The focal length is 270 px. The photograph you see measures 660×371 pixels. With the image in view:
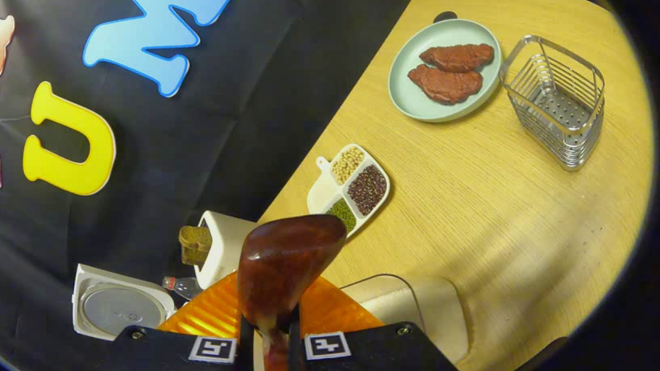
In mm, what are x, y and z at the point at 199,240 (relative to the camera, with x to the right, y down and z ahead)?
(-227, 118, 414)

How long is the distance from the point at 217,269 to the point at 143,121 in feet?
1.437

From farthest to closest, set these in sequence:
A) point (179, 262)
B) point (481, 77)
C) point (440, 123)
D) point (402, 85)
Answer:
point (179, 262) > point (402, 85) > point (440, 123) > point (481, 77)

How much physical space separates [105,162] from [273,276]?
684mm

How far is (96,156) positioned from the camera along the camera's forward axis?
458 millimetres

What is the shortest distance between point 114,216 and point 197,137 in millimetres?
392

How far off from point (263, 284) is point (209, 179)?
0.617m

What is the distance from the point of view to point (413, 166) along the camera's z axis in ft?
1.227

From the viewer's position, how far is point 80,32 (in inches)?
11.19

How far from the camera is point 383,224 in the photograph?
0.375 m

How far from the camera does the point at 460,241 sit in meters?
0.274

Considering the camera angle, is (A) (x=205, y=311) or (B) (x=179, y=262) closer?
(A) (x=205, y=311)

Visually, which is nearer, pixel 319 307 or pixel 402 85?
pixel 319 307

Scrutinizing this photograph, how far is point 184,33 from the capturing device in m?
0.414

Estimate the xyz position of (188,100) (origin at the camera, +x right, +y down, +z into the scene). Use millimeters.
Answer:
(-319, -220, 503)

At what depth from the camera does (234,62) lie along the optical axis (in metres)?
0.495

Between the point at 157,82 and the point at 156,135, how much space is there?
0.151m

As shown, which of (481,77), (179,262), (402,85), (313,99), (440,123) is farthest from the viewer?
(179,262)

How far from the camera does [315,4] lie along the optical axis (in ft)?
1.536

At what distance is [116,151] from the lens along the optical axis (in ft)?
1.593

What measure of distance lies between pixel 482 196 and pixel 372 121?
0.903 ft

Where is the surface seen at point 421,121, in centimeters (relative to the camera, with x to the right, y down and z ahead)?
(15.0, -10.8, 38.7)

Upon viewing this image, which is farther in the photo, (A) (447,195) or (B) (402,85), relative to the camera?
(B) (402,85)
